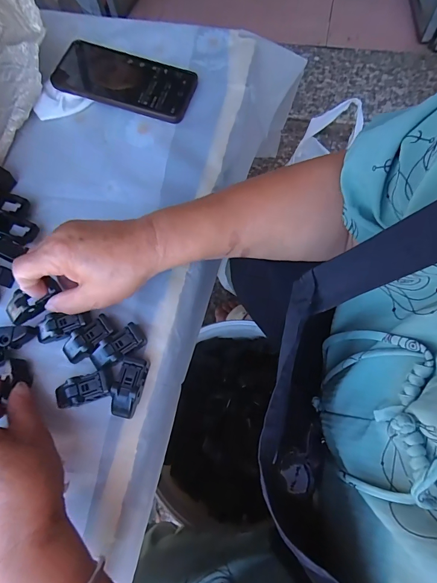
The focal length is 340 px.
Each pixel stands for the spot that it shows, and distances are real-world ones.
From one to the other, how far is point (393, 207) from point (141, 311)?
8.88 inches

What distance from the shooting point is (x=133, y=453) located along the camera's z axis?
27.6 cm

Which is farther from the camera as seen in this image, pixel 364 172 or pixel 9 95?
pixel 9 95

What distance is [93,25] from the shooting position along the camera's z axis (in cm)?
47.1

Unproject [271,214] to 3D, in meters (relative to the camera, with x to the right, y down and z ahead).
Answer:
(0.045, -0.066, 0.293)

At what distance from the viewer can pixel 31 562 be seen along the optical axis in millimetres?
189

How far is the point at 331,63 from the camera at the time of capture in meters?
1.098

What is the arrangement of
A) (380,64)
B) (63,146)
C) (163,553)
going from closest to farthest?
(163,553), (63,146), (380,64)

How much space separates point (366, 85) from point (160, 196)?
1021 millimetres

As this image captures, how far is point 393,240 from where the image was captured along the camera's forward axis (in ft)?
0.605

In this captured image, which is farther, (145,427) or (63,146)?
(63,146)

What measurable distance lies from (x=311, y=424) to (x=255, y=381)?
229 millimetres

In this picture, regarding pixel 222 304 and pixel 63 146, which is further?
pixel 222 304

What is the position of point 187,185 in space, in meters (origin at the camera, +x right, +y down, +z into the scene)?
(-0.034, -0.115, 0.366)

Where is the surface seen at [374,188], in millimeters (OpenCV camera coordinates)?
(113, -75, 251)

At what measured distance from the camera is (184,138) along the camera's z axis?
390 millimetres

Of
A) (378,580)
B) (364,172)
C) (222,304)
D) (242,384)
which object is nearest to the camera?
(378,580)

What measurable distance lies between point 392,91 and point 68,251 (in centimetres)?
116.3

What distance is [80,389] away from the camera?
28.0 cm

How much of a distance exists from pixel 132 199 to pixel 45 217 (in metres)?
0.098

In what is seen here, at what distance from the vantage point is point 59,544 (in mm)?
201

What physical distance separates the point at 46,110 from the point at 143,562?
0.523 metres

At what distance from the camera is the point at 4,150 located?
385 mm
